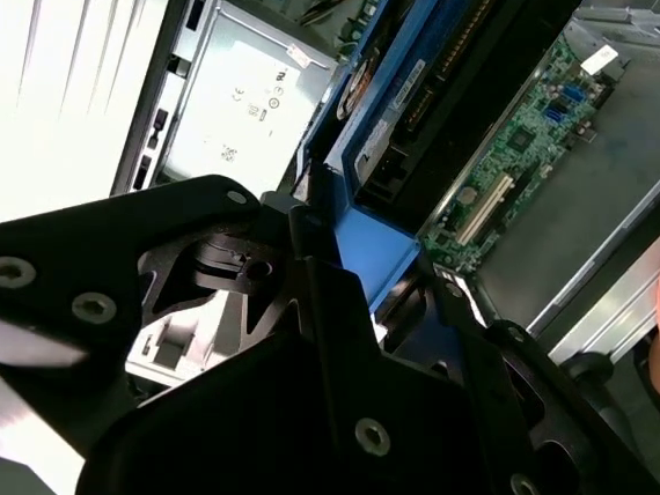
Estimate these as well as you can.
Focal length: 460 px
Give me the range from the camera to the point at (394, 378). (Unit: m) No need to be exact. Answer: 0.08
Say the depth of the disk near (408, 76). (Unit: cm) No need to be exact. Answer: 13
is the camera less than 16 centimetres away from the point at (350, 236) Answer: Yes
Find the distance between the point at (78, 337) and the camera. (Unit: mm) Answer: 62
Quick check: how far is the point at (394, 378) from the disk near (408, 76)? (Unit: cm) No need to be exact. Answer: 9
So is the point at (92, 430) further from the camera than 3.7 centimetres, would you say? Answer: Yes
